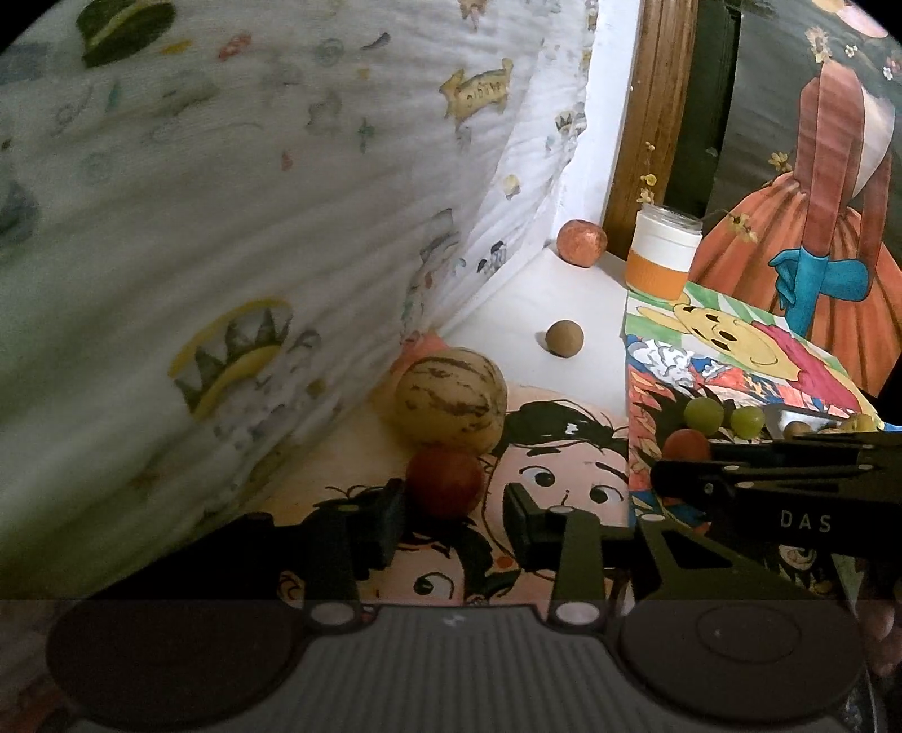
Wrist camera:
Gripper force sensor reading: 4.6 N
Give me the width of the dark red fruit located at [446, 481], please. -> 3.0 cm
between the printed cloth located at [226, 226] and the dark red fruit located at [446, 481] which is further from camera -> the dark red fruit
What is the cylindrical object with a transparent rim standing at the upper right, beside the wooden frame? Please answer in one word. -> Jar
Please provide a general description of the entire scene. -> A black gripper extends over a pale surface decorated with cartoon pictures, on which several round, fruit-like items are placed. A light cloth with scattered printed motifs hangs along the left side. A painting of a figure in a full skirt and a container stand at the upper right.
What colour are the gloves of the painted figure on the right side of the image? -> Blue
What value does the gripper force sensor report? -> 4.6 N
